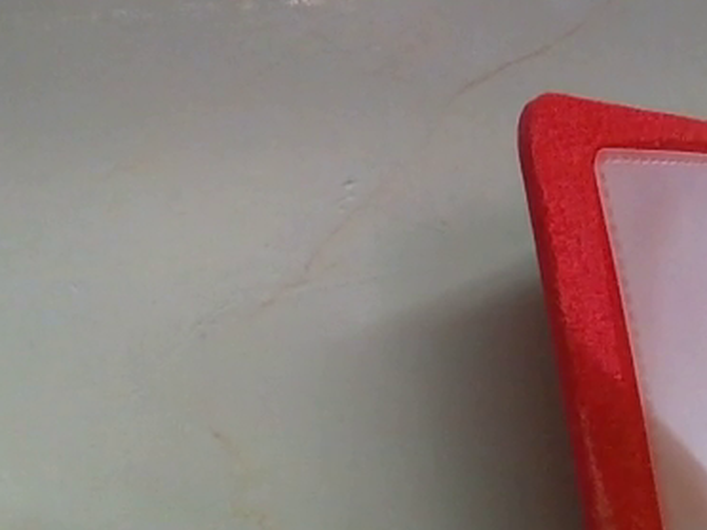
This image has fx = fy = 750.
- Tell me the distance between the camera and point x=630, y=40. Answer in inches. Answer in JSON.
- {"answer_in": 5.0}
- Give the 3D distance separating point x=318, y=105 and point x=641, y=171. Answer in inches. Answer in JSON.
- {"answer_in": 2.0}
- how far away is point x=124, y=57 from the camera in this shot
Answer in inches. Answer in JSON.
- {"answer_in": 4.4}
- Which object has the greater depth, point x=658, y=278 or point x=318, y=105? Answer in JSON.
- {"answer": "point x=318, y=105"}
- Checking: how far is point x=436, y=500 from my camera right now? Answer in inches. Answer in JSON.
- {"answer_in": 4.4}
